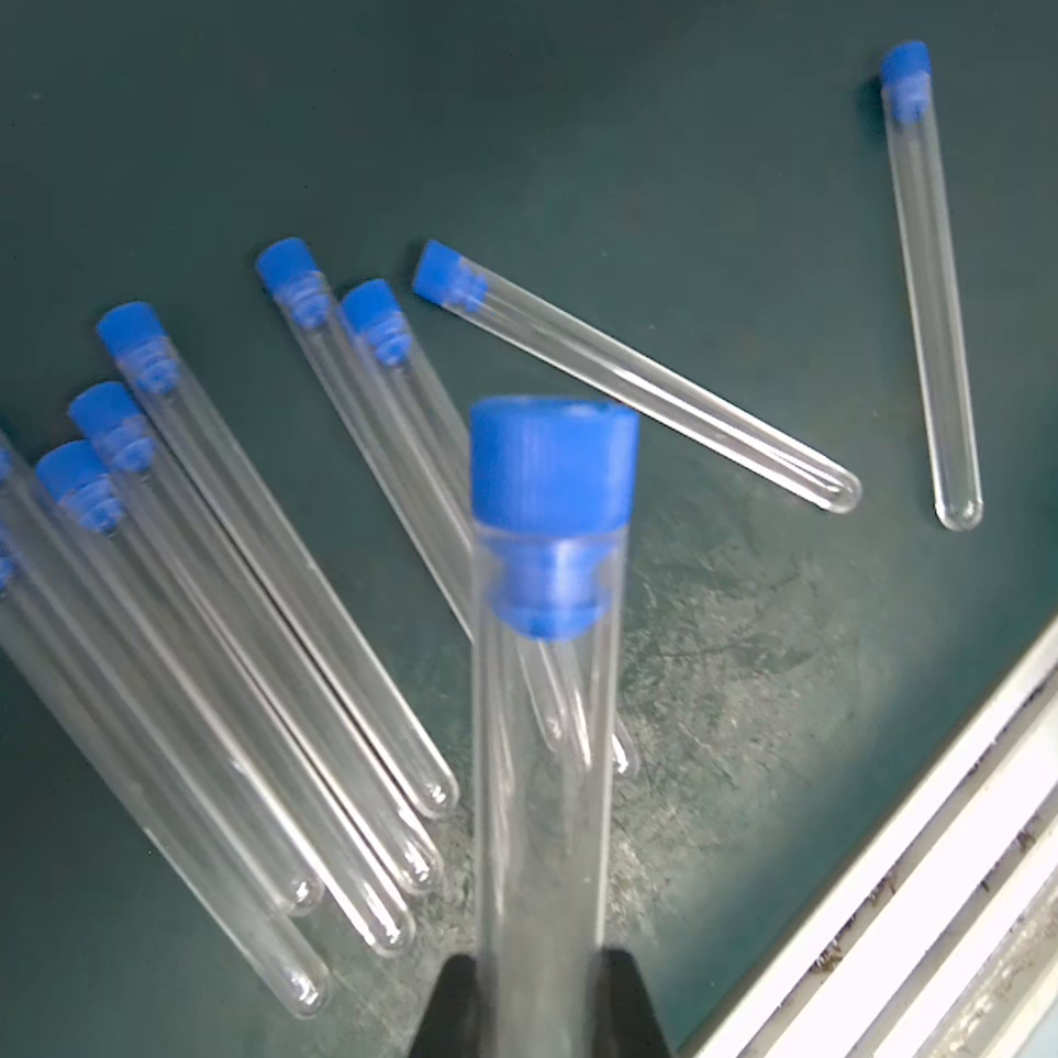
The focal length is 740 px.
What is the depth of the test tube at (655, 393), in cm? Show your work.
Actual span ~ 16.0 cm
Opposite edges: (419, 263), (857, 504)
Span in the image = sqrt((857 - 419)**2 + (504 - 263)**2) = 500 px
Depth = focal length * actual span / span in the image = 740 * 16.0 / 500 = 23.7 cm
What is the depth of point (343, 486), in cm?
21.3
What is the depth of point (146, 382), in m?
0.200
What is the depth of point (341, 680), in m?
0.209
